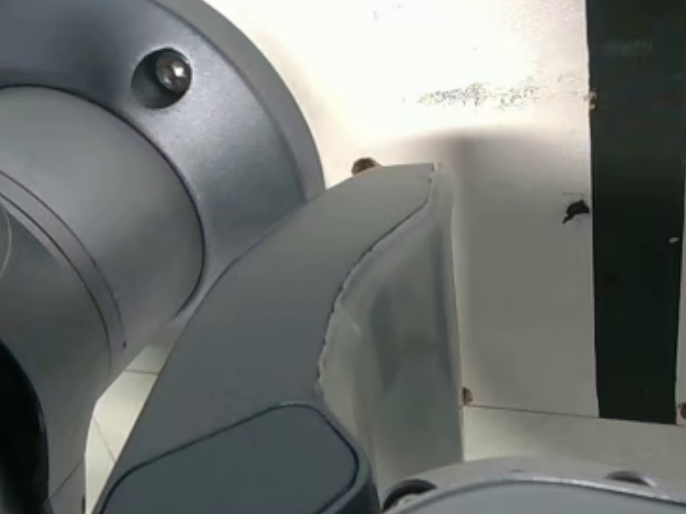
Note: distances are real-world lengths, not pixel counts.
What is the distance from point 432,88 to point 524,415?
0.097 m

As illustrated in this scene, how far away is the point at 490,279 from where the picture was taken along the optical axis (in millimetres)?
180

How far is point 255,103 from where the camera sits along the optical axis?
0.541 ft

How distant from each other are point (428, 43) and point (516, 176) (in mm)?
36

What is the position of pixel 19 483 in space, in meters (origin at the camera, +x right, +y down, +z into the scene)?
(-0.056, 0.039, 0.136)

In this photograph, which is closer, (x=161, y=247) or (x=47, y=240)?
(x=47, y=240)

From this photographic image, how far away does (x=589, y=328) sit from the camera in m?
0.178

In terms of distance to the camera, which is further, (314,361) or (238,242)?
(238,242)

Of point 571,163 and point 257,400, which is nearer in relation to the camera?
point 257,400

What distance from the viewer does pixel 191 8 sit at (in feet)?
0.535

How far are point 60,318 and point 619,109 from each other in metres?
0.115

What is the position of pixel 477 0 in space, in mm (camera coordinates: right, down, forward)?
(27, -52, 144)

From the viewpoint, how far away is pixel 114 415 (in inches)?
10.52

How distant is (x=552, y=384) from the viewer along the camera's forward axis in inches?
7.54

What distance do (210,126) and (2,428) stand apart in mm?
72

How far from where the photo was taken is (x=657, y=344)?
17.3 centimetres

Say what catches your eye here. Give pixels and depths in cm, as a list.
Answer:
- straight black strip (642, 107): 14.3 cm
- screw (172, 71): 16.3 cm

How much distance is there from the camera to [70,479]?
149 mm
